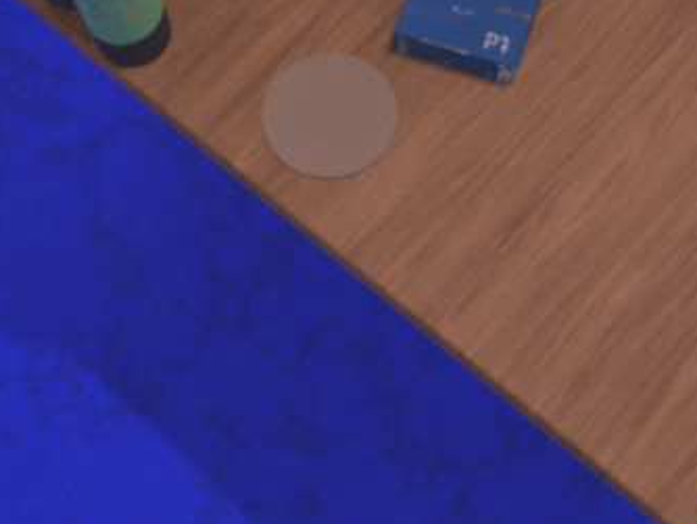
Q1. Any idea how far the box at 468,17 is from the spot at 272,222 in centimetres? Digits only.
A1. 80.5

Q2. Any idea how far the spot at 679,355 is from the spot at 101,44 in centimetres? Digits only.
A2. 47.7

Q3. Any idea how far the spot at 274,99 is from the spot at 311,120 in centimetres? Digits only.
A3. 3.4

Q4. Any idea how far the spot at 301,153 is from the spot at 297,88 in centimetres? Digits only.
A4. 5.3

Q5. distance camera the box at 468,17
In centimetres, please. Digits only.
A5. 95.2

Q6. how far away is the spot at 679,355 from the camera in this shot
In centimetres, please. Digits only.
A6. 90.3

